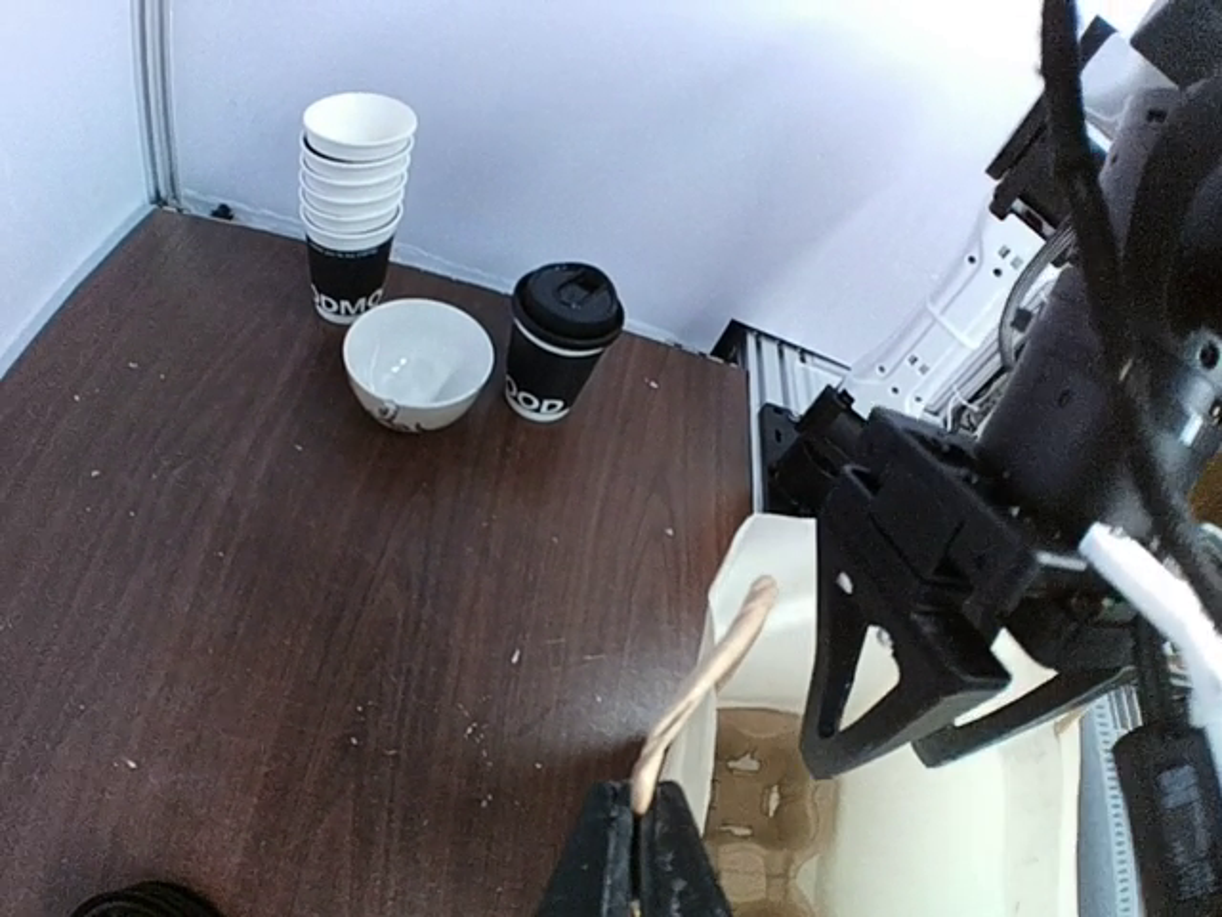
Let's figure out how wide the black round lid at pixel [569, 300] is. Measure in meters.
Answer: To grasp the black round lid at pixel [569, 300], the gripper must open about 0.080 m.
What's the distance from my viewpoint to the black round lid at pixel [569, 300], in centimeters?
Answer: The camera sees the black round lid at pixel [569, 300] at a depth of 47.0 cm.
